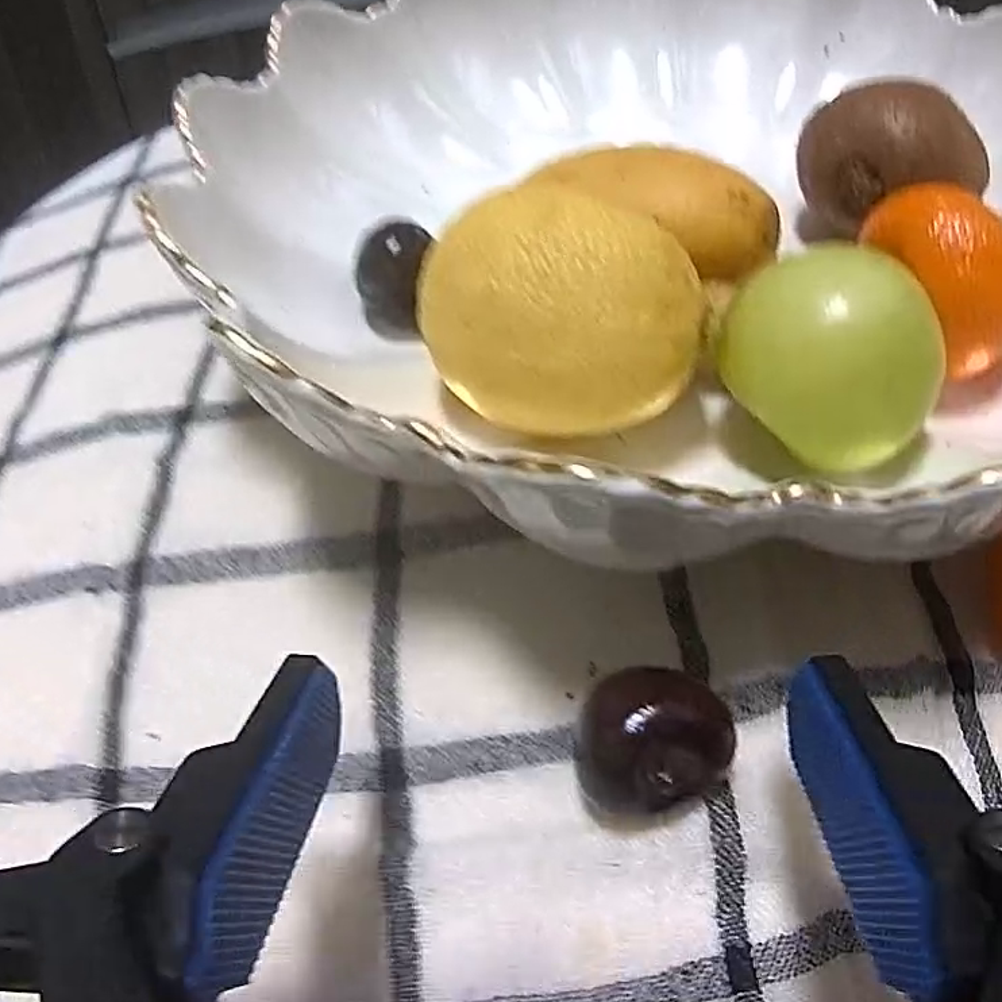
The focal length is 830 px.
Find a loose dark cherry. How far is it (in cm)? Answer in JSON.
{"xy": [658, 740], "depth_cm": 13.0}
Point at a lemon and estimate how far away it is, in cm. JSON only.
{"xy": [561, 308], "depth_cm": 15.6}
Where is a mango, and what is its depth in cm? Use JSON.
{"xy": [682, 207], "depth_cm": 19.6}
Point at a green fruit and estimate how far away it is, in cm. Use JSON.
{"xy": [831, 362], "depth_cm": 15.3}
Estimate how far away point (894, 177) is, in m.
0.202
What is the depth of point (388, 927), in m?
0.126
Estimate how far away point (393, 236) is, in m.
0.204
